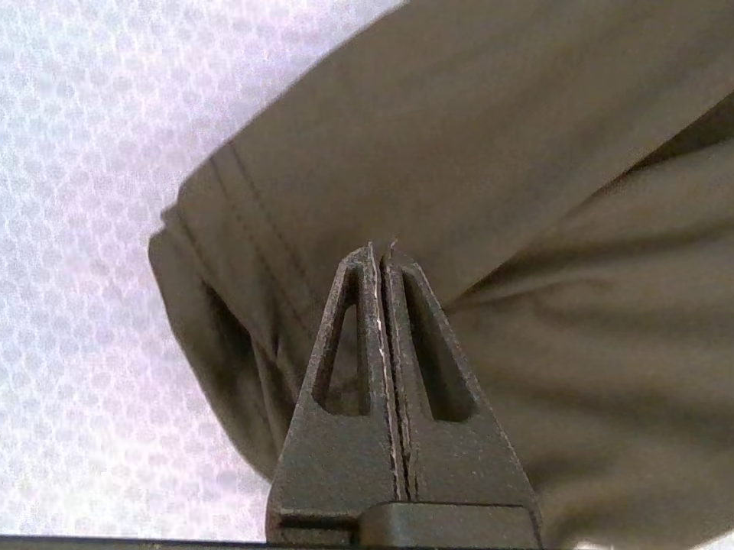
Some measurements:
distance from the surface at column 86, row 211 to the surface at column 560, row 283 is roughly 16.3 cm
Along the camera's viewing axis, the surface at column 662, row 282 is 15.5 cm out.
The distance between the lens and the surface at column 86, row 211 is 17.2 cm.
The distance between the lens and the surface at column 311, row 302 is 16.4 cm.
The distance from the surface at column 662, row 282 to the surface at column 311, row 302 is 10.8 cm.
In this image, the depth of the surface at column 383, row 108 is roughly 15.9 cm.
